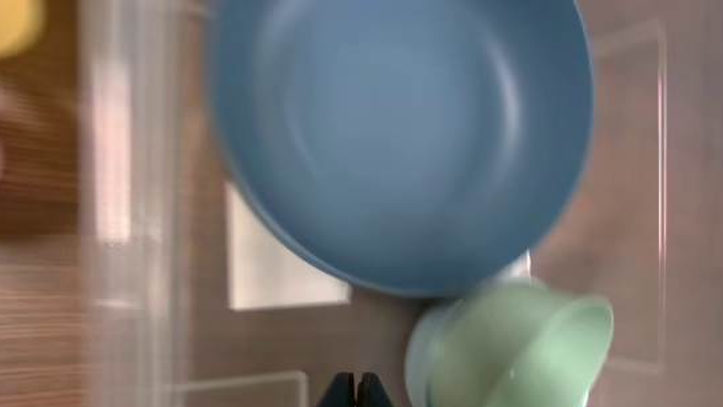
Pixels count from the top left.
- How far left/right, up/down and in/out from the fingertips is the large blue bowl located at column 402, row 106? Roughly is fine. Spell it out.
- Right by two centimetres, then up by three centimetres, then forward by nineteen centimetres.
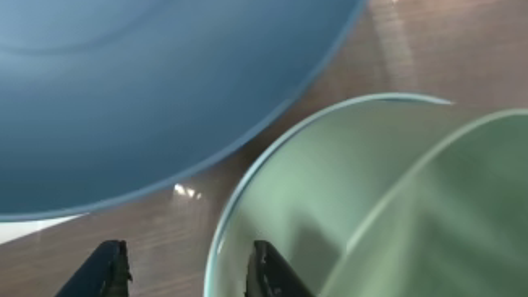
- How far left/right, up/down and in/out from the fingertips is the green bowl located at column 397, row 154? Roughly is fine. Spell it out.
- Right by five centimetres, then up by zero centimetres, then forward by three centimetres.
